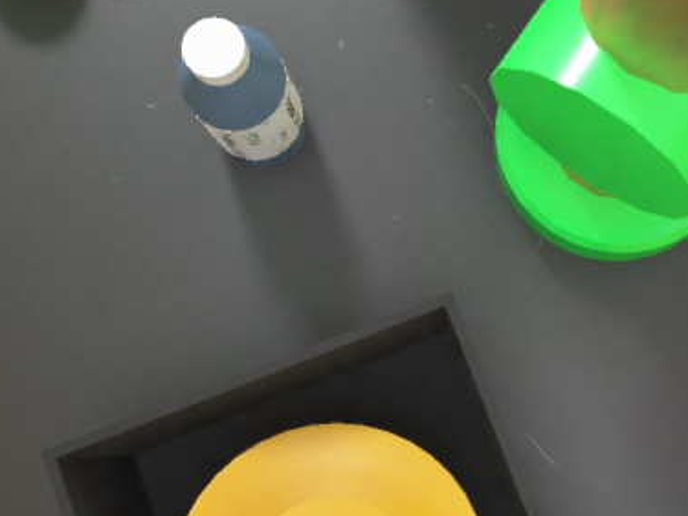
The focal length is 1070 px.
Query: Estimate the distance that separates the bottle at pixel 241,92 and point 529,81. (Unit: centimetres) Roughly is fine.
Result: 17 centimeters
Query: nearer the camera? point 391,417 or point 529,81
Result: Point 529,81
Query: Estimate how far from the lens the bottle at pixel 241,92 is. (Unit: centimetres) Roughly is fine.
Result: 55 centimeters
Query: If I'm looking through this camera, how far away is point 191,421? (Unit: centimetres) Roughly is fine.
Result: 57 centimeters
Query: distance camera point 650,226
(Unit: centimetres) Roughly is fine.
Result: 58 centimeters
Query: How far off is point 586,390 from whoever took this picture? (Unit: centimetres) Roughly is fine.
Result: 61 centimeters
